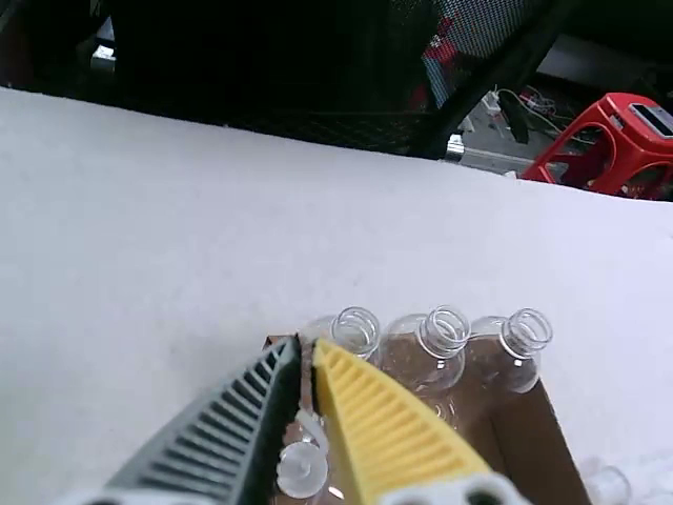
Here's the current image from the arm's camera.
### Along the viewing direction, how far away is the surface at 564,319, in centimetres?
Estimated at 37.7cm.

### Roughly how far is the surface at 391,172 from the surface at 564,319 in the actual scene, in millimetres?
approx 188mm

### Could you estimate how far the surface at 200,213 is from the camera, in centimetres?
Approximately 33.9cm.

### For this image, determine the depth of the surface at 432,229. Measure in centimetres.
The surface at 432,229 sits about 39.6cm away.

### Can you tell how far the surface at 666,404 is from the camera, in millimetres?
354mm or so.

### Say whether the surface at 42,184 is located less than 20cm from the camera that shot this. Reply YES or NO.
NO.

